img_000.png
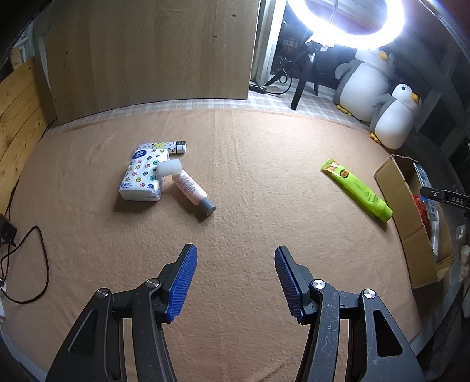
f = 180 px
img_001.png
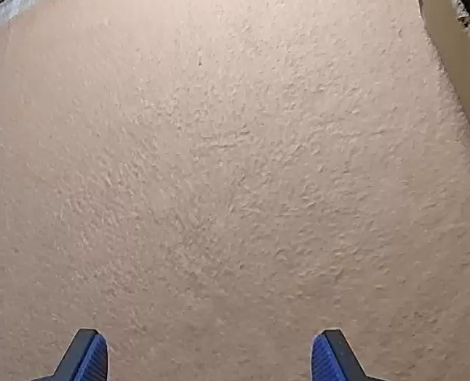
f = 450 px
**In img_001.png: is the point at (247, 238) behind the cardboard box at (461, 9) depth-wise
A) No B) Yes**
B

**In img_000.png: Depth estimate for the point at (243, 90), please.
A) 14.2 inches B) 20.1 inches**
A

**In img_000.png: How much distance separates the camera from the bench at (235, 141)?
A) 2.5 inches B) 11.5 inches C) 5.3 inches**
B

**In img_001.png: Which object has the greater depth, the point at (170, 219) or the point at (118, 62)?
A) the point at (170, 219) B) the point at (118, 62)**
B

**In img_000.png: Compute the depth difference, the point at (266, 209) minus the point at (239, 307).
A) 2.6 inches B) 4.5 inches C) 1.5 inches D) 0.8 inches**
A

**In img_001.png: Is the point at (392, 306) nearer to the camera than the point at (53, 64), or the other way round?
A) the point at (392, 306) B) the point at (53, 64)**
A

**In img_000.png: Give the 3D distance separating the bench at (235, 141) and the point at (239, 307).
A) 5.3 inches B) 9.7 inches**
B

